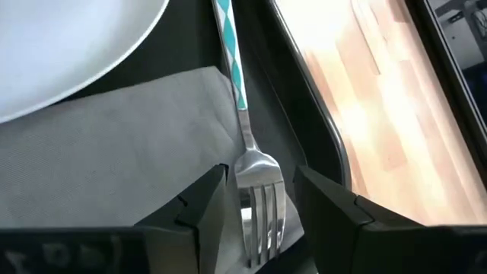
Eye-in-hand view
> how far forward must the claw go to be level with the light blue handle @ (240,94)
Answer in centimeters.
About 5.8 centimeters, forward only.
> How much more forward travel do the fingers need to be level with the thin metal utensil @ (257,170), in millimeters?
The thin metal utensil @ (257,170): 27 millimeters.
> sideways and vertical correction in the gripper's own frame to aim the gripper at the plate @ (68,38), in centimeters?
In the gripper's own frame, pointing the fingers straight at the plate @ (68,38) calls for a shift of 9.7 centimeters to the left and 5.8 centimeters up.
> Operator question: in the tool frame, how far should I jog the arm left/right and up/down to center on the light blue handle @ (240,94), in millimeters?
Move 11 millimeters to the left and 25 millimeters up.
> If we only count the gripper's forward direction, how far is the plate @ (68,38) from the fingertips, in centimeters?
The plate @ (68,38) is 3.6 centimeters ahead.
